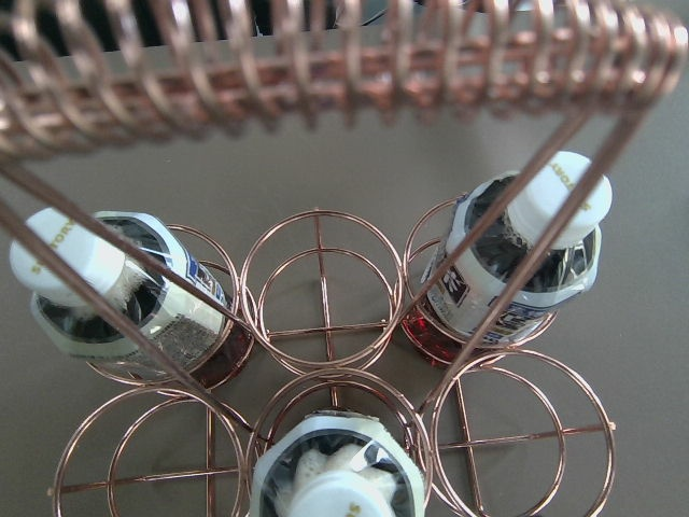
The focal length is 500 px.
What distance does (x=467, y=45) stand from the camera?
81 mm

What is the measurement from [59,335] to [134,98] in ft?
0.465

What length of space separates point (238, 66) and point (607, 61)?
0.064 m

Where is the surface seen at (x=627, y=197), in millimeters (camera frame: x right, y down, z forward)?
(231, -52, 410)

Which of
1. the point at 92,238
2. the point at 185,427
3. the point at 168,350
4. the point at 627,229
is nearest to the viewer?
the point at 92,238

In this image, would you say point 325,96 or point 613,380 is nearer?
point 325,96

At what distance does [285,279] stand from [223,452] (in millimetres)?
129

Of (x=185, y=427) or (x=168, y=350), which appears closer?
(x=168, y=350)

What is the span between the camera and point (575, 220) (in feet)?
0.569

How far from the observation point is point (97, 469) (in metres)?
0.331

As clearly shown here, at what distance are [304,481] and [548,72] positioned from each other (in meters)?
0.134

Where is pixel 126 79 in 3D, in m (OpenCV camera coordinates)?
(-0.034, -0.028, 0.078)

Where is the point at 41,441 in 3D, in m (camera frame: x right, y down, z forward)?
(-0.205, 0.121, 0.337)

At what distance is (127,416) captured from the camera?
34.4 cm

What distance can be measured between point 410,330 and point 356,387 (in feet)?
0.215

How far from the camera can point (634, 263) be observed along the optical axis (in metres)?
0.388

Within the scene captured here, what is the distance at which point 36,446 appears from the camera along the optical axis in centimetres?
33.6

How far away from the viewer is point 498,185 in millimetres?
211

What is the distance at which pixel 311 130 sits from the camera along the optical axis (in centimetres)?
43.0

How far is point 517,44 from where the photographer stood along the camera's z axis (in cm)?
8.8

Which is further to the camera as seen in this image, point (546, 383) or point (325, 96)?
point (546, 383)

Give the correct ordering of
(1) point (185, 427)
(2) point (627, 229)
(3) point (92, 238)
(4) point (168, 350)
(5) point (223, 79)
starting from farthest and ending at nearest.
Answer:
1. (2) point (627, 229)
2. (1) point (185, 427)
3. (4) point (168, 350)
4. (3) point (92, 238)
5. (5) point (223, 79)

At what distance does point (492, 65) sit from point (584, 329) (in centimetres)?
33.4
